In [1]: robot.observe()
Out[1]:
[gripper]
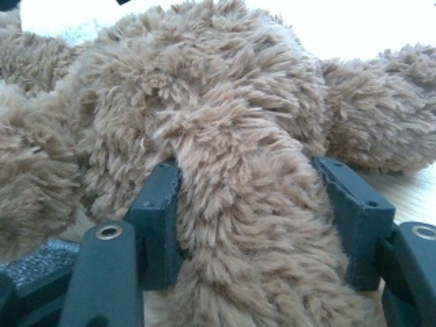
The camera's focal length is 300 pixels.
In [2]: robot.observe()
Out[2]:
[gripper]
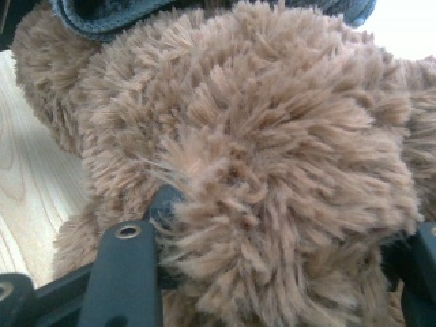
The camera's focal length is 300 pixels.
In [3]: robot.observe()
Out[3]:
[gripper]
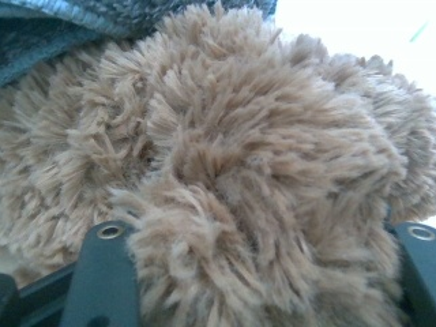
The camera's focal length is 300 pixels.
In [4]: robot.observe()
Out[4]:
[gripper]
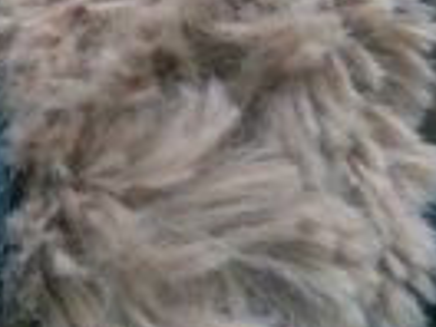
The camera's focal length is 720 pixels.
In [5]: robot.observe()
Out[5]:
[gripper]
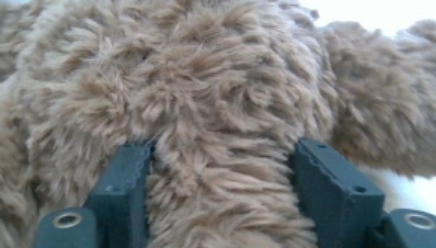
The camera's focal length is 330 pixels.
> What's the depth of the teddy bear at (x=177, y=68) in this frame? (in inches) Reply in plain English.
Its depth is about 3.9 in.
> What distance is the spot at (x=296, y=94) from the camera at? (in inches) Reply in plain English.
That's 4.0 in.
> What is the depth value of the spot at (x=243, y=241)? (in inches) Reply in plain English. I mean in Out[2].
2.6 in, roughly.
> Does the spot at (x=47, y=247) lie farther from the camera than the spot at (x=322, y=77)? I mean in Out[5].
Nope
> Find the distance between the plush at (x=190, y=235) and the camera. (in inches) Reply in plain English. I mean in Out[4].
Around 2.8 in.
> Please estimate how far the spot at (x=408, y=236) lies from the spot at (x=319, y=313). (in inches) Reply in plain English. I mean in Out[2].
1.1 in
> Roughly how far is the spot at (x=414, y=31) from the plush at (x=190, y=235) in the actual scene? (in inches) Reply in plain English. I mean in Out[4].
About 1.2 in apart.
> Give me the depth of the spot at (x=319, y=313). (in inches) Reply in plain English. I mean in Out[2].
Depth: 2.4 in.
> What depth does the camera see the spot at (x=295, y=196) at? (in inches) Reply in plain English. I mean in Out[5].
Roughly 3.6 in.
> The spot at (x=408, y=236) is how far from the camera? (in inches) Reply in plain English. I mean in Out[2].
Depth: 2.6 in.
